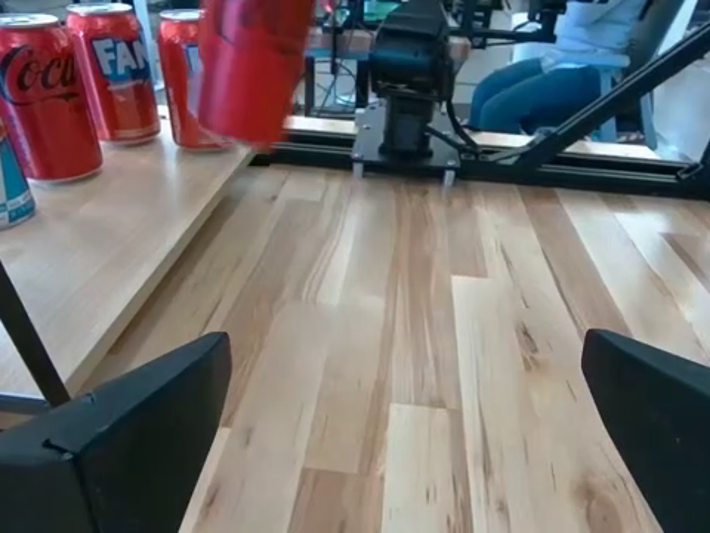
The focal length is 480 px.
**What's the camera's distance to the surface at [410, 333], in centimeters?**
About 34.0 centimeters.

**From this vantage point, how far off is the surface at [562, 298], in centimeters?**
About 38.2 centimeters.

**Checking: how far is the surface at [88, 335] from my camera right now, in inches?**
About 10.4 inches.

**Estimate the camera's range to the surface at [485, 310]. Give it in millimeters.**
About 365 millimeters.

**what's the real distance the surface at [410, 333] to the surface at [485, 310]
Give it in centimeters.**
About 6.8 centimeters.

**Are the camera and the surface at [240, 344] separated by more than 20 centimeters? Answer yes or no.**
Yes.

